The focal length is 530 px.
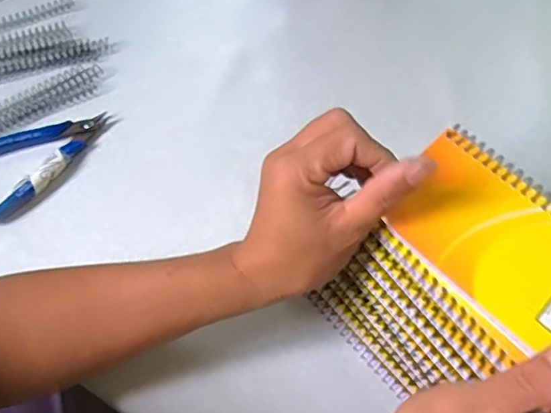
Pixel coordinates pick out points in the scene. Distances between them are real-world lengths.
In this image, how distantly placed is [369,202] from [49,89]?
313 mm

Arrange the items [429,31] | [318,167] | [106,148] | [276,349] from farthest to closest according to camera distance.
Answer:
[429,31]
[106,148]
[276,349]
[318,167]

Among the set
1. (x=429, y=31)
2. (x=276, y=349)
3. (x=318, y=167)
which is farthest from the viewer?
(x=429, y=31)

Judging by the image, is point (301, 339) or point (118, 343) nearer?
point (118, 343)

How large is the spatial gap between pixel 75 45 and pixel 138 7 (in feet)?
0.249

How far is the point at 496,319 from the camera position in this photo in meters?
0.288

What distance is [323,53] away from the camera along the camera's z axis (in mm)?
501

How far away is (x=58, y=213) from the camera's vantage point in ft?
1.308

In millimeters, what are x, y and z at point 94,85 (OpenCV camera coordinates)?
(-165, -110, 457)

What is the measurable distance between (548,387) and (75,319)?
0.238m

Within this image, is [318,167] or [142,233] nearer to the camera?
[318,167]

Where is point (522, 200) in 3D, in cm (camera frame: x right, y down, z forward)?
(13.5, -0.5, 32.0)

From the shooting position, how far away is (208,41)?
498 millimetres

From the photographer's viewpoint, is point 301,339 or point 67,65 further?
point 67,65

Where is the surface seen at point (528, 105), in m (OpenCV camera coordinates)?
(0.219, -0.091, 0.499)

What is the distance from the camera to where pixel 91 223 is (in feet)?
1.309

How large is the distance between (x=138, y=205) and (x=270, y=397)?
0.562ft

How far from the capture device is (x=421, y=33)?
513 mm

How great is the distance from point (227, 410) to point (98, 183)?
198mm

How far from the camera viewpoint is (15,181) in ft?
1.305

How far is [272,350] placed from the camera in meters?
0.374

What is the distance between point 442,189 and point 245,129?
198 mm

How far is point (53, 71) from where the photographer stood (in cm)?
45.4
